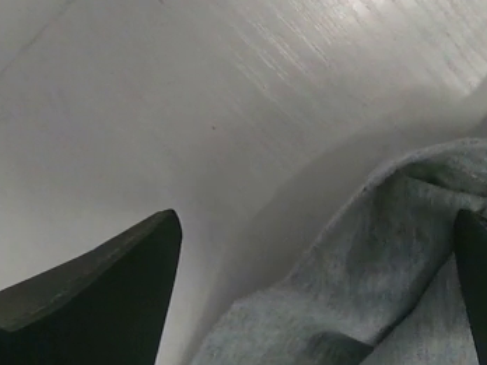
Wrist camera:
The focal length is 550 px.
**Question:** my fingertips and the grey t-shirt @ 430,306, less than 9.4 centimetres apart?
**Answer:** yes

